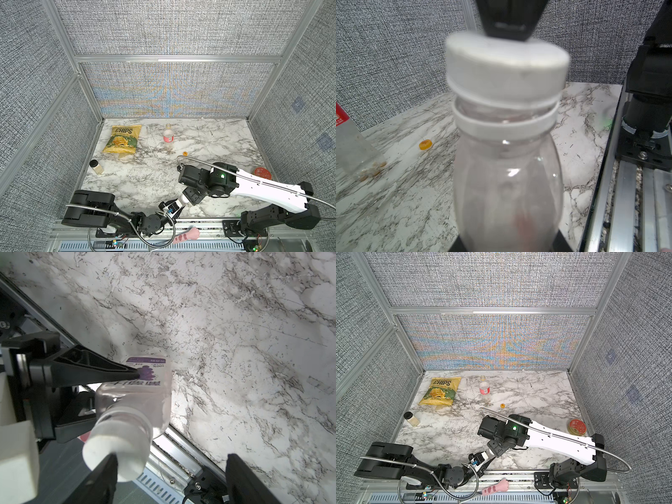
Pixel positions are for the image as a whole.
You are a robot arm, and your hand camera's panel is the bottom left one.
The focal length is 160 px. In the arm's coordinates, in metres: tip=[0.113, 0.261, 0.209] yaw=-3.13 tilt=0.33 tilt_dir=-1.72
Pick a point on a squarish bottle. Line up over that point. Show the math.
Squarish bottle: pixel (139, 393)
Going straight down, the gripper lands at: (171, 417)
Offset right in the image: about -0.031 m
Offset up in the image: about 0.023 m
Image right, in the arm's axes = (cos(yaw), sin(yaw)) = (cos(-3.13), sin(-3.13)) = (-1.000, -0.012)
Image up, in the arm's axes = (-sin(yaw), cos(yaw)) = (0.012, -1.000)
Move = offset right * image right + offset up * image up = -0.031 * (-1.000, -0.012) + 0.023 * (0.012, -1.000) = (0.031, -0.023) m
Target = tip + move = (0.113, 0.261) + (0.031, -0.023) = (0.144, 0.238) m
Distance to move = sqrt(0.031^2 + (-0.023)^2) = 0.039 m
Lined up before moving (within 0.02 m)? 0.039 >= 0.02, so no
